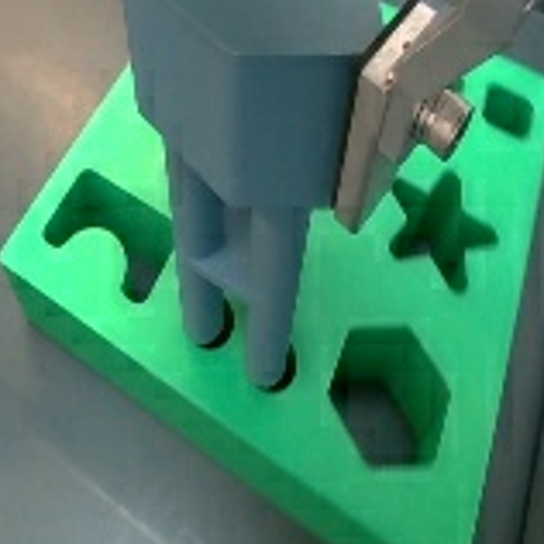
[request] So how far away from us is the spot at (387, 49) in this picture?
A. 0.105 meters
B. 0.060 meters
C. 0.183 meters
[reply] A
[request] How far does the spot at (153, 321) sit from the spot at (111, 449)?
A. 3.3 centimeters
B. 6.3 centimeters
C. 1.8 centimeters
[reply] B
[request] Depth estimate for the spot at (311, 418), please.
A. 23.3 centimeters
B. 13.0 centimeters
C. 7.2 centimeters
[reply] A
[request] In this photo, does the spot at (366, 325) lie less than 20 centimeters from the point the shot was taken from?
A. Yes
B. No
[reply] B
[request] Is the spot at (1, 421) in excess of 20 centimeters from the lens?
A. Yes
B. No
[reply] A
